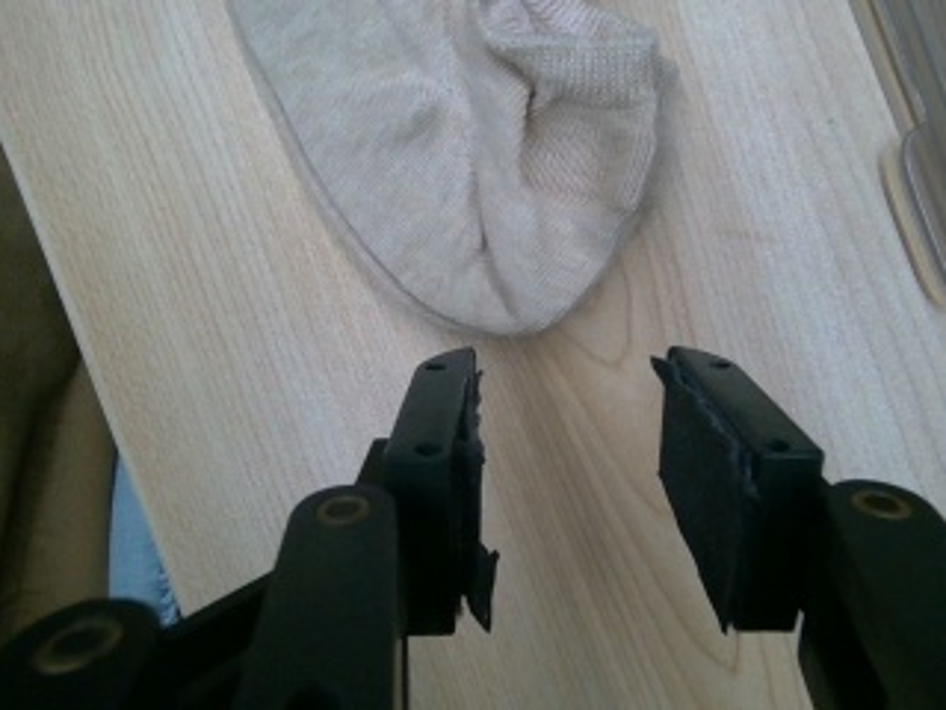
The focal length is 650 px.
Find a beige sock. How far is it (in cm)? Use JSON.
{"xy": [471, 107], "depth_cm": 14.6}
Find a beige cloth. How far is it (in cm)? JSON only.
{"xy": [1, 445], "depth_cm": 17.2}
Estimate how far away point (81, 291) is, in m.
0.152
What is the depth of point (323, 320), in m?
0.150
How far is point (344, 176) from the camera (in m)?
0.149
